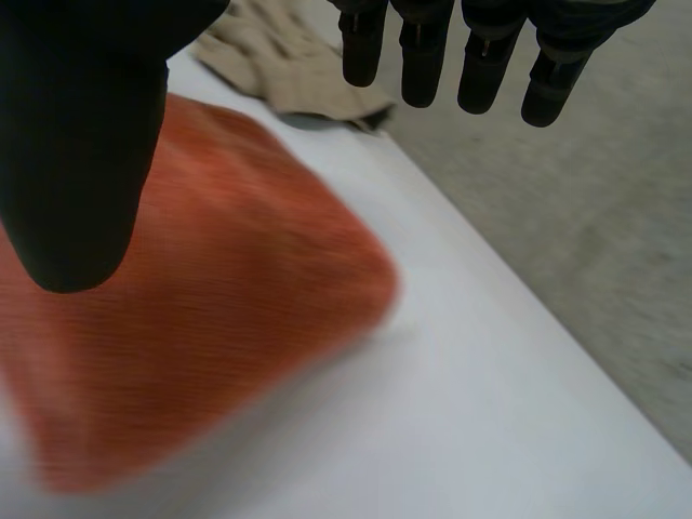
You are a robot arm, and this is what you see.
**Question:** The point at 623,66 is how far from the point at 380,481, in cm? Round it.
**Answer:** Approx. 62 cm

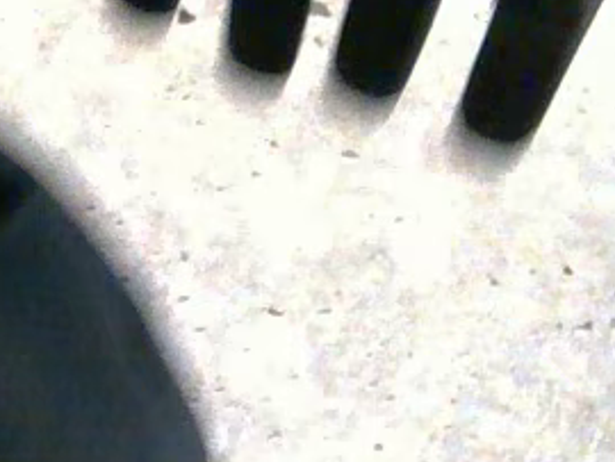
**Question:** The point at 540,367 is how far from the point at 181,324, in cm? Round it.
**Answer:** Approx. 24 cm

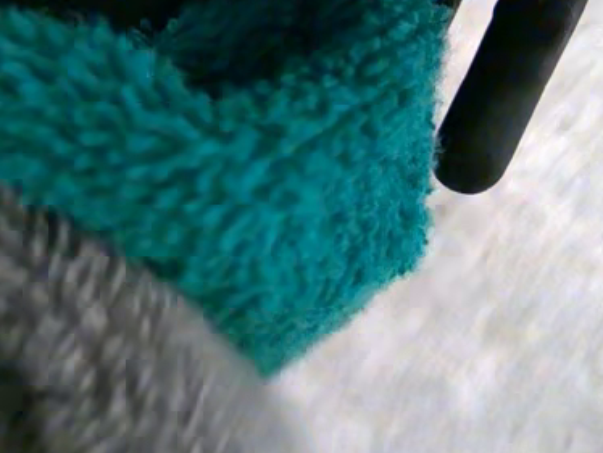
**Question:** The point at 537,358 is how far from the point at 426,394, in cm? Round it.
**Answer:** Approx. 10 cm

